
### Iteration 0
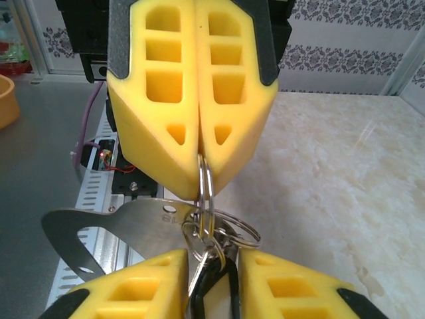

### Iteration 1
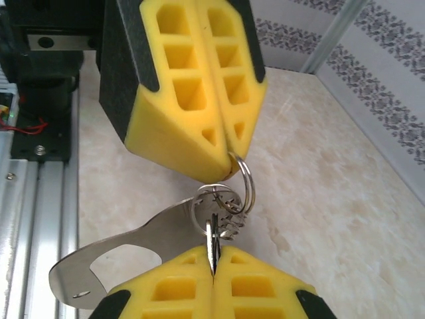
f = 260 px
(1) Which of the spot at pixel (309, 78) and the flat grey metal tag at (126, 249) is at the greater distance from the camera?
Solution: The spot at pixel (309, 78)
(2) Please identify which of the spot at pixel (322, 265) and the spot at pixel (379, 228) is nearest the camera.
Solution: The spot at pixel (322, 265)
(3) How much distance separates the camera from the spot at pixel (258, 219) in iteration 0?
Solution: 0.408 metres
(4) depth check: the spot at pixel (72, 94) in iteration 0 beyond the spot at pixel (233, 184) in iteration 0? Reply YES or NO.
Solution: YES
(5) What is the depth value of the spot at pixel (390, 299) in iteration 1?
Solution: 0.400 metres
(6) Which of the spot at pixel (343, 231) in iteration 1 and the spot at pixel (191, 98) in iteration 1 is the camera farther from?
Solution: The spot at pixel (343, 231) in iteration 1
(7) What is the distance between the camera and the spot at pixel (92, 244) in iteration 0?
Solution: 0.348 metres
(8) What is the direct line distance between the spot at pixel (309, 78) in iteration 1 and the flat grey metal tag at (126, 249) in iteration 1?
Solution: 0.764 metres
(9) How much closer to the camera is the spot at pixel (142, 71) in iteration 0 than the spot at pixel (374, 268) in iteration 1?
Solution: 0.355 metres
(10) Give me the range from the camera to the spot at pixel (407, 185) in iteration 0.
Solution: 0.502 metres
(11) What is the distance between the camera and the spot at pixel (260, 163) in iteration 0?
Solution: 0.500 metres
